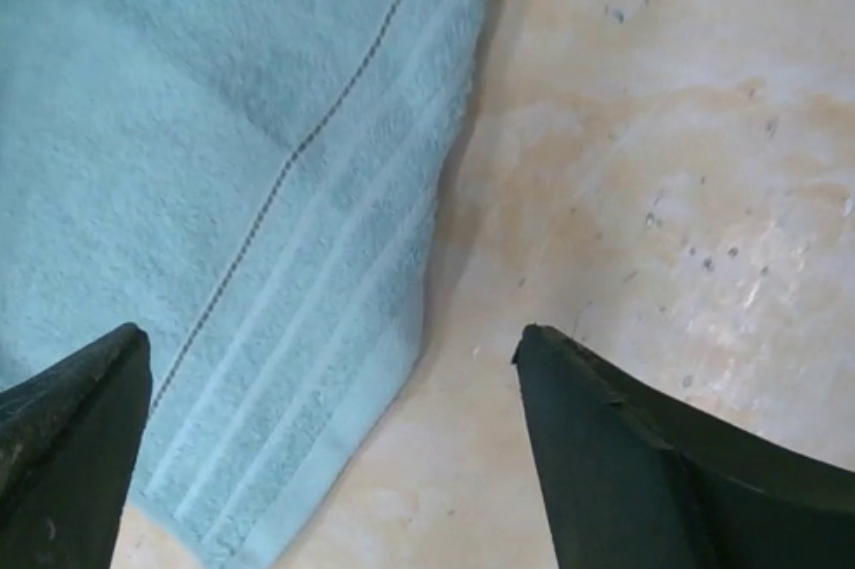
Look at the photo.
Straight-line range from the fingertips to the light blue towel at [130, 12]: 6.6 inches.
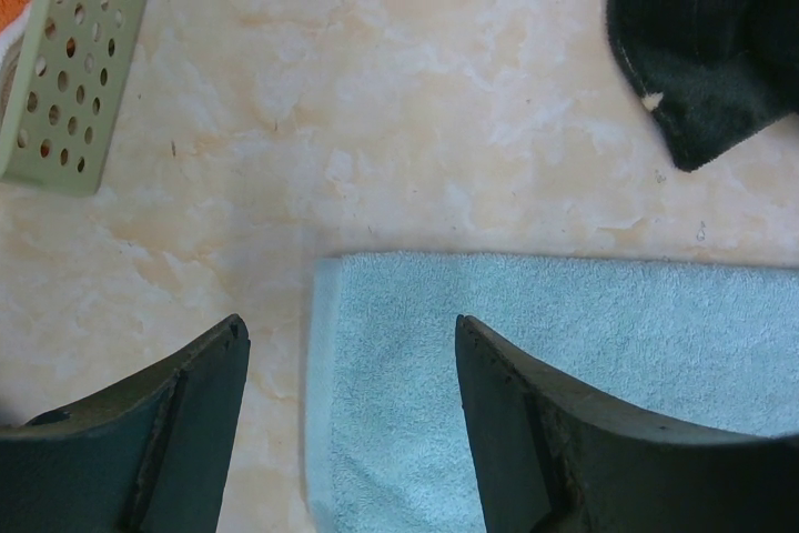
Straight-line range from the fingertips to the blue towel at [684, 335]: 8.2 inches.
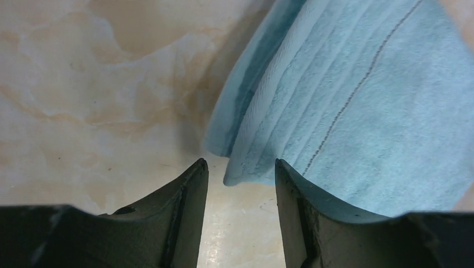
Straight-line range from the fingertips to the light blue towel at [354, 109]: 3.5 inches.
